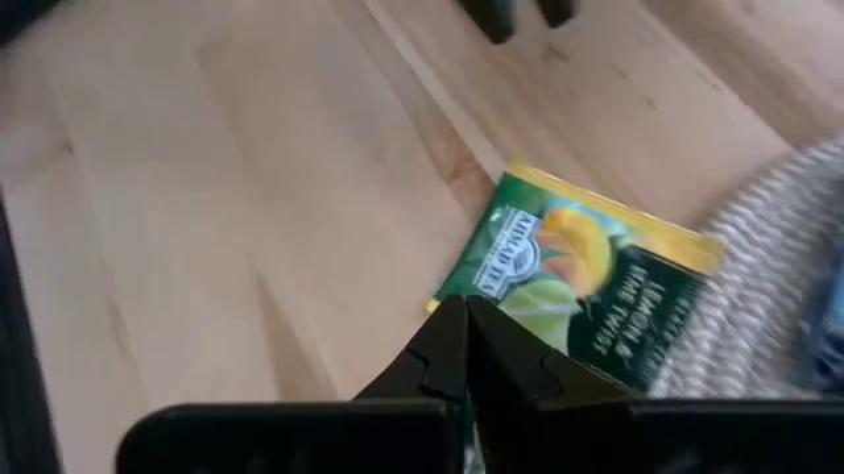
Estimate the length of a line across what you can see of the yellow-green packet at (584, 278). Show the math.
Real size ~ 7.3 cm
Opposite edges: (472, 235), (685, 318)
Apparent size = sqrt((685 - 472)**2 + (318 - 235)**2) = 229 px
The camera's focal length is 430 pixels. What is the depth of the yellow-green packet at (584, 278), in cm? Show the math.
Distance from the camera = focal length * real size / apparent size = 430 * 7.3 / 229 = 13.7 cm
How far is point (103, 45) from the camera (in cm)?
24.0
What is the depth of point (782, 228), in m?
0.130
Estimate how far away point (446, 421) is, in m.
0.034
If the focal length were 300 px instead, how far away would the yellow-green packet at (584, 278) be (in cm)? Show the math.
Distance from the camera = focal length * real size / apparent size = 300 * 7.3 / 229 = 9.6 cm
